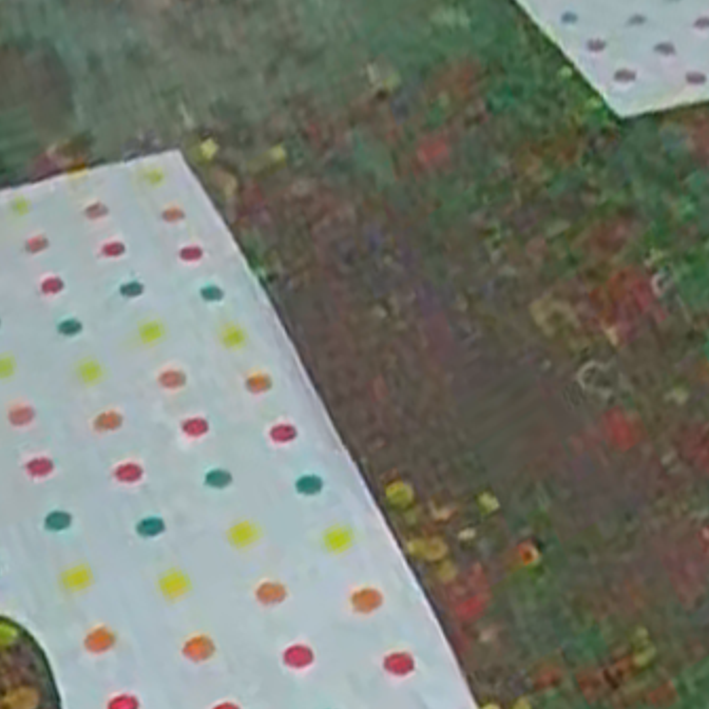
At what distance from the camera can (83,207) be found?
0.71 metres

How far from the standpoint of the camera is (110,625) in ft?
1.73

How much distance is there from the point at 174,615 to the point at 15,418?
0.12m

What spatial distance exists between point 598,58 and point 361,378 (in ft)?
0.86

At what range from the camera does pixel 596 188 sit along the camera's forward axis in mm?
731

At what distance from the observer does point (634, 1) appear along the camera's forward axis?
85.7 centimetres

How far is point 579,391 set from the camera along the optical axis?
0.62 metres

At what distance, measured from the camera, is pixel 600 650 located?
51.7 centimetres

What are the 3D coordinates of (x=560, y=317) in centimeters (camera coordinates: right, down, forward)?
(8.1, -1.4, 66.2)

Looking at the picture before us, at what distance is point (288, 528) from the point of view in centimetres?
55.5

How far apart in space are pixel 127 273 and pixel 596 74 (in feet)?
0.84

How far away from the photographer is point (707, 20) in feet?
2.77

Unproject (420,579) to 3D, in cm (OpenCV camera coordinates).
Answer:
(2.2, 7.5, 55.0)

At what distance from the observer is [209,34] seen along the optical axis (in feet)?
2.73

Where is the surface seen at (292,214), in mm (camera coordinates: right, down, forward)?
(-27, -59, 724)
